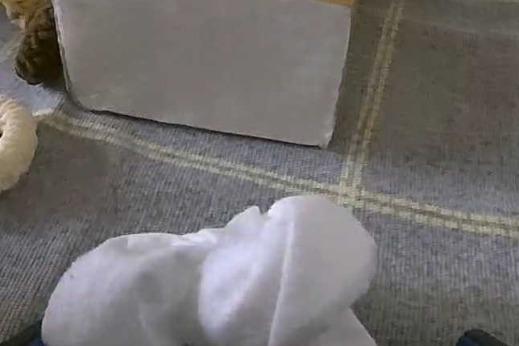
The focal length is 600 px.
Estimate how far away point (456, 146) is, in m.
0.21
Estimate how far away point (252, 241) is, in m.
0.12
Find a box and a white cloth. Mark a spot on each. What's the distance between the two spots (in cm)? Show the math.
Box: at (204, 6), depth ≈ 17.1 cm
White cloth: at (263, 289), depth ≈ 11.7 cm
Gap in the image plane ≈ 7.6 cm
Depth gap = 17.1 - 11.7 = 5.4 cm
Distance = √(gap in the image plane² + depth gap²) = √(7.6² + 5.4²) = 9.3 cm
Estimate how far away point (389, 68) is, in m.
0.23
